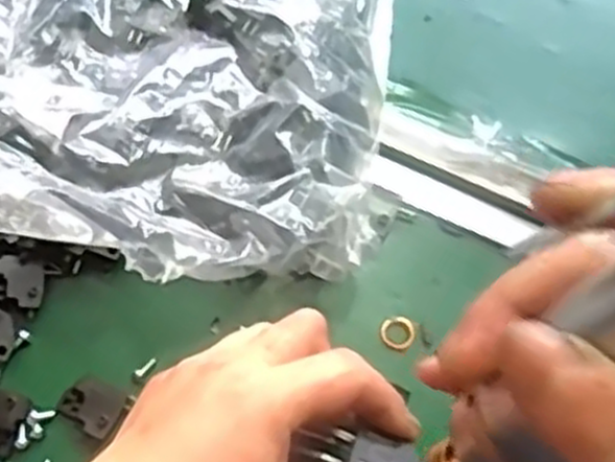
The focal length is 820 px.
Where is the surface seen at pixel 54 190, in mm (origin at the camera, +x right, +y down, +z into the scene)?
(-100, -16, 317)

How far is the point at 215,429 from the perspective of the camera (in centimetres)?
27.3

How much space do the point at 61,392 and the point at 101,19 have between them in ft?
0.607

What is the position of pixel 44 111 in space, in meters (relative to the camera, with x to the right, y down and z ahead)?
(-0.122, -0.055, 0.368)

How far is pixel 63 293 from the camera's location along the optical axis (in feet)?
1.253

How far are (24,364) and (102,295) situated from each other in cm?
4.8

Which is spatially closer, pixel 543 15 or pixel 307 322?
pixel 307 322

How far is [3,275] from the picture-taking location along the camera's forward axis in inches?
14.52

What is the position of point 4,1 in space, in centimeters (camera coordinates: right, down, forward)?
(-15.5, -11.8, 40.6)

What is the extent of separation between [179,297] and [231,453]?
121 millimetres

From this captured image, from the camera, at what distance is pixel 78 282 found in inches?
15.13

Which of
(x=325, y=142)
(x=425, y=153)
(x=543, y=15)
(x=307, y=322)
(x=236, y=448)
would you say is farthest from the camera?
(x=543, y=15)

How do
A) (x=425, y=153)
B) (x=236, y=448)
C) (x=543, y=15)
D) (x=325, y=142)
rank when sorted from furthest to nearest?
(x=543, y=15), (x=425, y=153), (x=325, y=142), (x=236, y=448)

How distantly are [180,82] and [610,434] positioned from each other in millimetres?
270

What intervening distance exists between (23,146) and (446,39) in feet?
0.751

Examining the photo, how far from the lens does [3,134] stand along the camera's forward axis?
0.341 m

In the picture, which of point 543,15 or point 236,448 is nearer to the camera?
point 236,448

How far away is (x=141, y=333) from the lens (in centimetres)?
36.9

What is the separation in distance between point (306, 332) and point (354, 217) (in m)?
0.064

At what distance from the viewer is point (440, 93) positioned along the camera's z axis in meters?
0.429

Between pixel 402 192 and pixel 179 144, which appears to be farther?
pixel 402 192

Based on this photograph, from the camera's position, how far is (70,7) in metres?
0.403

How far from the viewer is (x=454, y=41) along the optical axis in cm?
44.7
